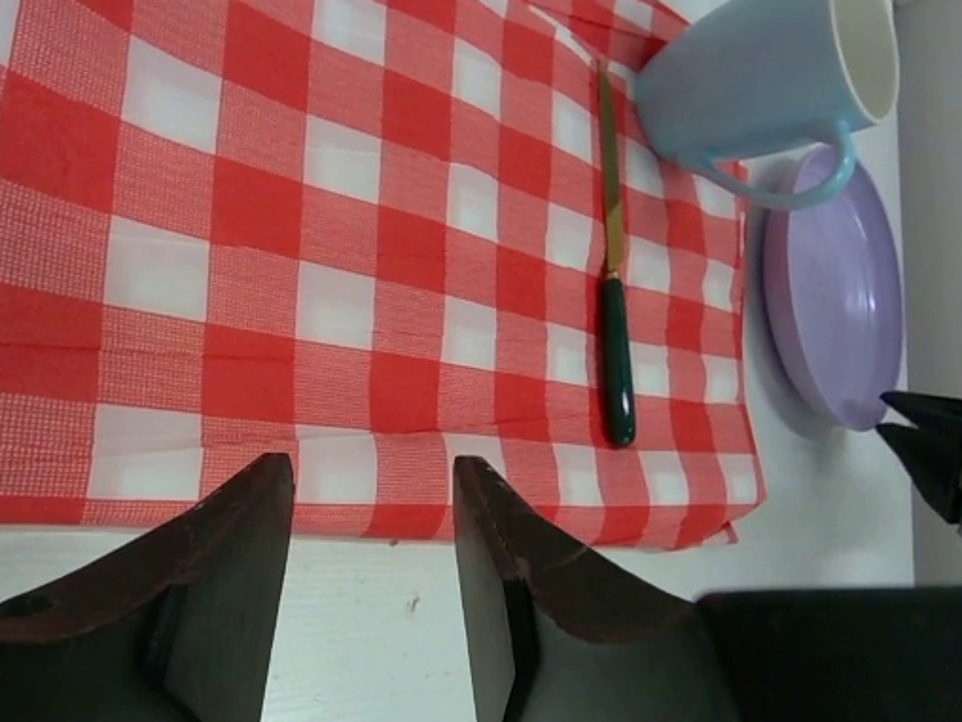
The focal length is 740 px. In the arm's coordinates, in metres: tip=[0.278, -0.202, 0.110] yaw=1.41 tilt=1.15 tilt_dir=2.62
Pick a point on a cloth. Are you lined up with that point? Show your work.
Cloth: at (182, 211)
Spot straight below the gripper: (207, 479)
Error right in the picture ≈ -0.010 m
Error up in the picture ≈ 0.081 m
Picture right, in the arm's axes = (cos(yaw), sin(yaw)) = (cos(1.41), sin(1.41)) = (0.160, 0.987)
Picture up, in the arm's axes = (-sin(yaw), cos(yaw)) = (-0.987, 0.160)
Move = error right × picture right + error up × picture up = -0.010 × (0.160, 0.987) + 0.081 × (-0.987, 0.160) = (-0.082, 0.003) m
Target = tip + move = (0.278, -0.202) + (-0.082, 0.003) = (0.196, -0.199) m
Distance to move = √((-0.082)² + 0.003²) = 0.082 m
Lined up (within 0.02 m)? 0.082 ≥ 0.02, so no
